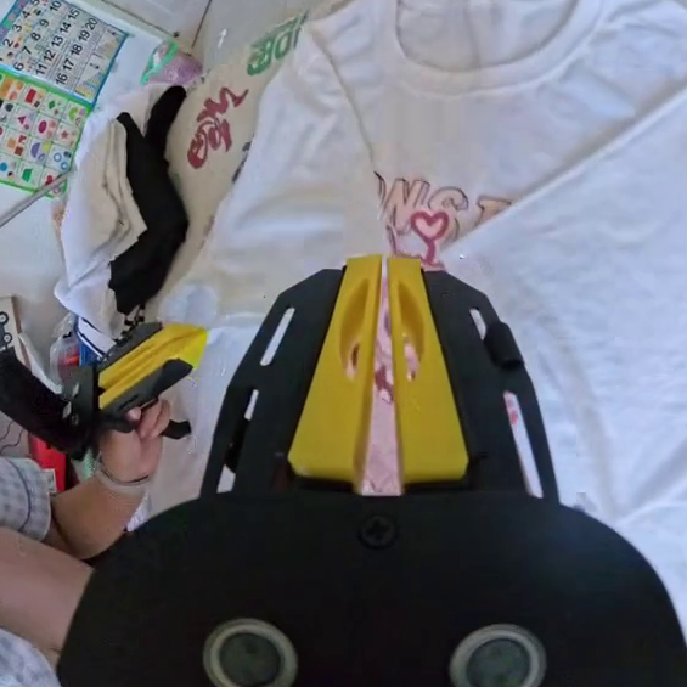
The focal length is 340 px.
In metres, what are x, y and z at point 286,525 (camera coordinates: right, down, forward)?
(-0.010, 0.030, 0.054)

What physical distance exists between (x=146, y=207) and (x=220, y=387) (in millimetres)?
267

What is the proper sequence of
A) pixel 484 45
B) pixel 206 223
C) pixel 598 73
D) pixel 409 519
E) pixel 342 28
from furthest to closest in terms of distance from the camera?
pixel 206 223
pixel 342 28
pixel 484 45
pixel 598 73
pixel 409 519

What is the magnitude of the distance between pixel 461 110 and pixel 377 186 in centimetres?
9.0

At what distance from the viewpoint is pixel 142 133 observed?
0.43m

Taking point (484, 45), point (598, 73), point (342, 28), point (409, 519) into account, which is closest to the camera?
point (409, 519)

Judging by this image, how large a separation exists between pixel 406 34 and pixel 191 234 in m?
0.35

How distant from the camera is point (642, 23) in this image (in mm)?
106

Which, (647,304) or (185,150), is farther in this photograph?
(185,150)

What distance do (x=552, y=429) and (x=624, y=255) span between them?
11.4 centimetres

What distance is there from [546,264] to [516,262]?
2.0 cm

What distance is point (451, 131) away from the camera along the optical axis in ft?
0.68

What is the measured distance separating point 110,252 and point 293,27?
1.413ft

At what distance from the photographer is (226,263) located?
1.178 ft

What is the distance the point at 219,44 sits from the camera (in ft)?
4.52

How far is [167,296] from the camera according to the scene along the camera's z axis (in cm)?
45.6

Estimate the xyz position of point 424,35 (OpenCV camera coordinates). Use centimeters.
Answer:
(6.7, -26.9, 21.3)

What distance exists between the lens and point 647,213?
138mm

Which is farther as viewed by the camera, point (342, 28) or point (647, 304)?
point (342, 28)

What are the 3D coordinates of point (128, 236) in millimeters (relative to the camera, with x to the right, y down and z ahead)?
(-324, -141, 437)

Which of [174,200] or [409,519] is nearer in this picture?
[409,519]

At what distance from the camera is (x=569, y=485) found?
0.18 meters

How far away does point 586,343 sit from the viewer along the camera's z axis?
0.17 meters
